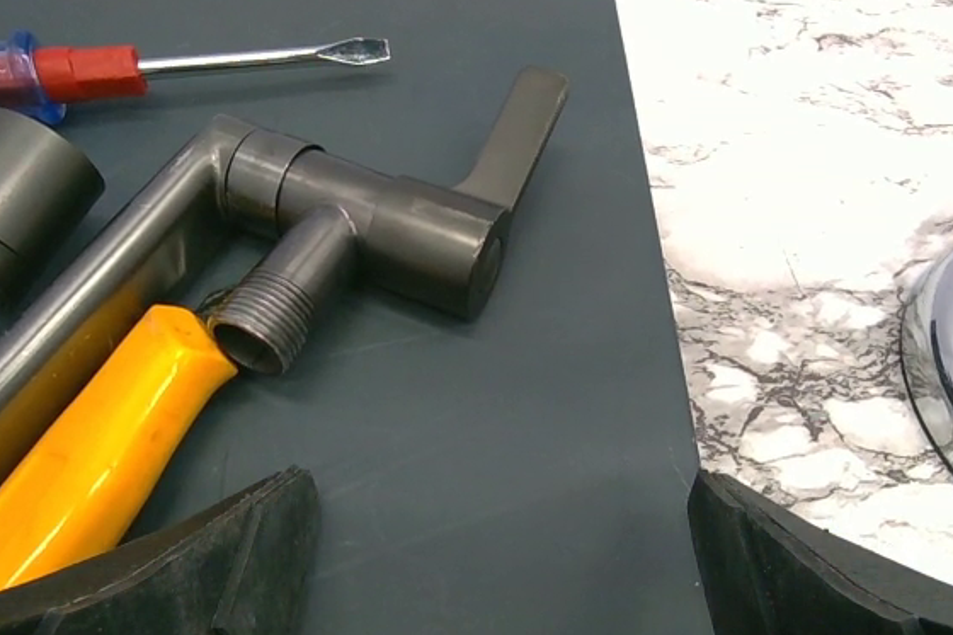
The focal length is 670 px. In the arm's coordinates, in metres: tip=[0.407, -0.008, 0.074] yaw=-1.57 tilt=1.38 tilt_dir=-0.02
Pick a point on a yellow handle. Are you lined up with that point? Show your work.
Yellow handle: pixel (67, 506)
Going straight down, the gripper lands at: (495, 511)
Error right in the picture: about -0.087 m
Error up in the picture: about -0.010 m
Picture right, in the arm's axes = (cos(yaw), sin(yaw)) = (cos(-1.57), sin(-1.57)) = (0.001, -1.000)
Picture up, in the arm's axes = (-sin(yaw), cos(yaw)) = (1.000, 0.001)
Move = error right * picture right + error up * picture up = -0.087 * (0.001, -1.000) + (-0.010) * (1.000, 0.001) = (-0.010, 0.087) m
Goal = tip + move = (0.407, -0.008) + (-0.010, 0.087) = (0.397, 0.079) m
Distance to move = sqrt((-0.010)^2 + 0.087^2) = 0.088 m
Lined up (within 0.02 m)? 0.088 >= 0.02, so no
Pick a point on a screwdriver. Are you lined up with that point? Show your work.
Screwdriver: pixel (36, 80)
Going straight down, the gripper lands at: (495, 511)
Error right in the picture: about -0.134 m
Error up in the picture: about 0.111 m
Picture right, in the arm's axes = (cos(yaw), sin(yaw)) = (cos(-1.57), sin(-1.57)) = (0.001, -1.000)
Picture up, in the arm's axes = (-sin(yaw), cos(yaw)) = (1.000, 0.001)
Move = error right * picture right + error up * picture up = -0.134 * (0.001, -1.000) + 0.111 * (1.000, 0.001) = (0.111, 0.134) m
Goal = tip + move = (0.407, -0.008) + (0.111, 0.134) = (0.518, 0.126) m
Distance to move = sqrt(0.111^2 + 0.134^2) = 0.174 m
Lined up (within 0.02 m)? 0.174 >= 0.02, so no
